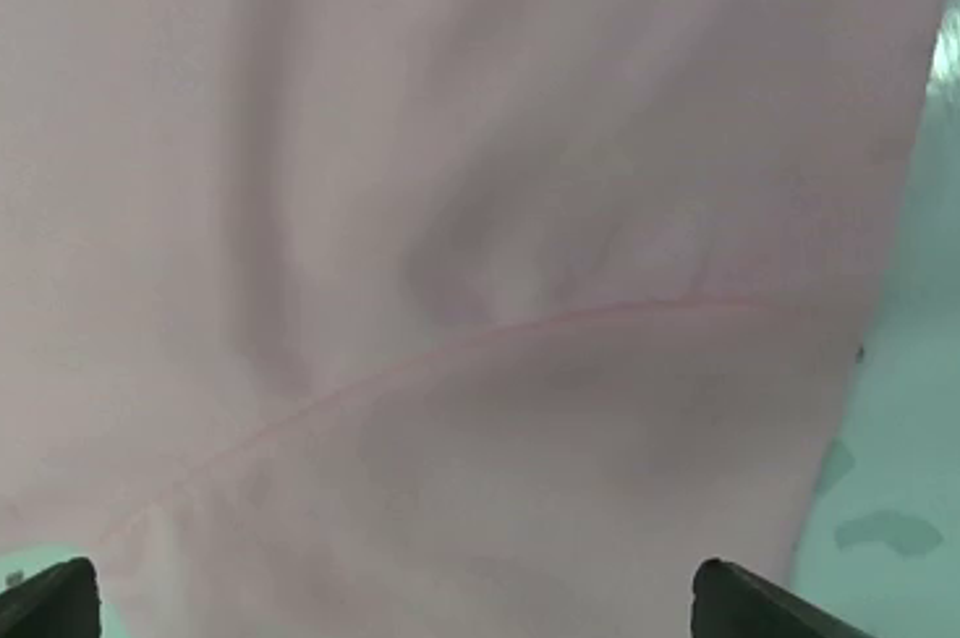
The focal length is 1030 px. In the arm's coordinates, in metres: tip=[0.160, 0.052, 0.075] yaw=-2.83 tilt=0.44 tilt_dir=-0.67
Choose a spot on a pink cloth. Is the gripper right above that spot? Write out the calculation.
Pink cloth: at (338, 220)
Where the gripper would land: (482, 381)
Gap right in the picture ≈ -0.028 m
Gap up in the picture ≈ 0.031 m
Picture right, in the arm's axes = (cos(yaw), sin(yaw)) = (cos(-2.83), sin(-2.83)) = (-0.952, -0.307)
Picture up, in the arm's axes = (-sin(yaw), cos(yaw)) = (0.307, -0.952)
Move = gap right × picture right + gap up × picture up = -0.028 × (-0.952, -0.307) + 0.031 × (0.307, -0.952) = (0.036, -0.021) m
Goal = tip + move = (0.160, 0.052) + (0.036, -0.021) = (0.196, 0.031) m
Distance to move = √(0.036² + (-0.021)²) = 0.042 m
Lined up (within 0.02 m)? 0.042 ≥ 0.02, so no
